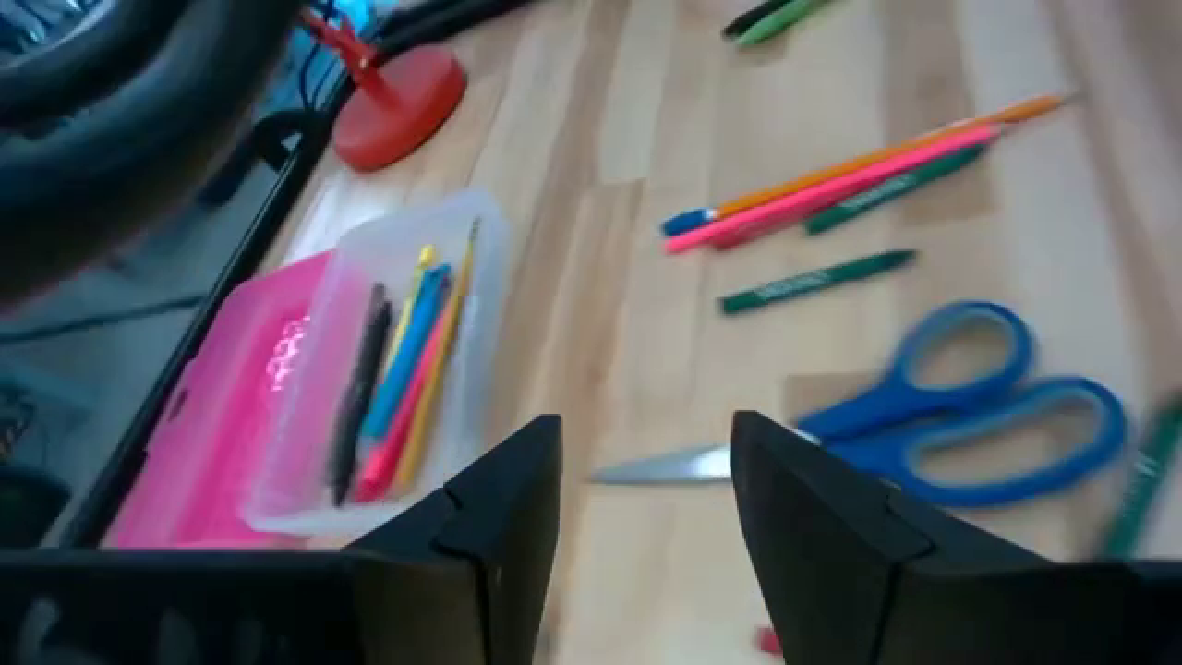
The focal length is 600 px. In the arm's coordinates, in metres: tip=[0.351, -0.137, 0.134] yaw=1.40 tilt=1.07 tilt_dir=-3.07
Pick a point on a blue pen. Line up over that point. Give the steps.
Blue pen: pixel (388, 398)
Spot straight below the gripper: (785, 619)
Gap right in the image ~ -0.194 m
Gap up in the image ~ 0.132 m
Image right, in the arm's axes = (cos(yaw), sin(yaw)) = (cos(1.40), sin(1.40)) = (0.170, 0.985)
Image up, in the arm's axes = (-sin(yaw), cos(yaw)) = (-0.985, 0.170)
Move = gap right * image right + gap up * image up = -0.194 * (0.170, 0.985) + 0.132 * (-0.985, 0.170) = (-0.163, -0.169) m
Goal = tip + move = (0.351, -0.137) + (-0.163, -0.169) = (0.188, -0.306) m
Distance to move = sqrt((-0.163)**2 + (-0.169)**2) = 0.235 m
Lined up already (within 0.02 m)? 0.235 >= 0.02, so no
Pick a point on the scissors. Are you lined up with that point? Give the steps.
Scissors: pixel (868, 431)
Spot straight below the gripper: (785, 619)
Gap right in the image ~ 0.044 m
Gap up in the image ~ 0.060 m
Image right, in the arm's axes = (cos(yaw), sin(yaw)) = (cos(1.40), sin(1.40)) = (0.170, 0.985)
Image up, in the arm's axes = (-sin(yaw), cos(yaw)) = (-0.985, 0.170)
Move = gap right * image right + gap up * image up = 0.044 * (0.170, 0.985) + 0.060 * (-0.985, 0.170) = (-0.052, 0.054) m
Goal = tip + move = (0.351, -0.137) + (-0.052, 0.054) = (0.299, -0.083) m
Distance to move = sqrt((-0.052)**2 + 0.054**2) = 0.075 m
Lined up (within 0.02 m)? 0.075 >= 0.02, so no
